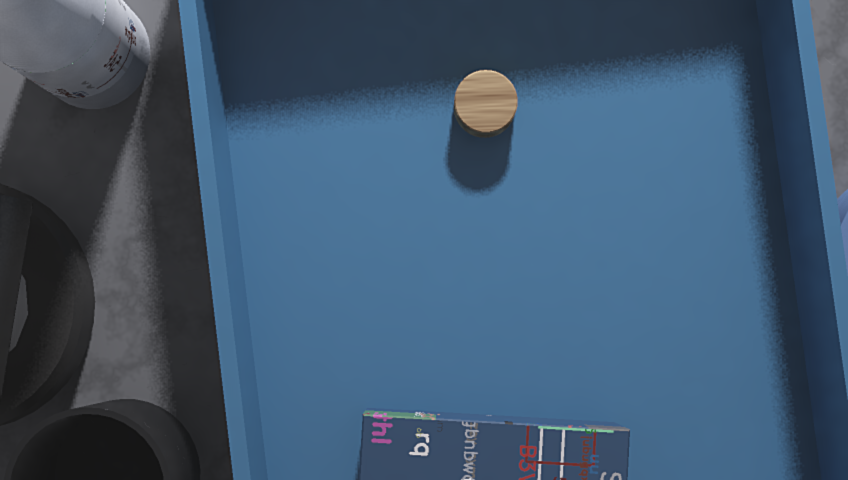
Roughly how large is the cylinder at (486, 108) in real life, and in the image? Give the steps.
True span ≈ 3.4 cm
Opposite edges: (486, 70), (486, 137)
Span in the image = 137 - 70 = 67 px
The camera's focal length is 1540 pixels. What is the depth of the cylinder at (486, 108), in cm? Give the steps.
Distance = focal length * true span / span in the image = 1540 * 3.4 / 67 = 78.1 cm
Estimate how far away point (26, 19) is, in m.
0.644
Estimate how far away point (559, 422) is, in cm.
76.4
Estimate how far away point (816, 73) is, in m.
0.737
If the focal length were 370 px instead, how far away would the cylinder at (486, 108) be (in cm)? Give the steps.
Distance = focal length * true span / span in the image = 370 * 3.4 / 67 = 18.8 cm
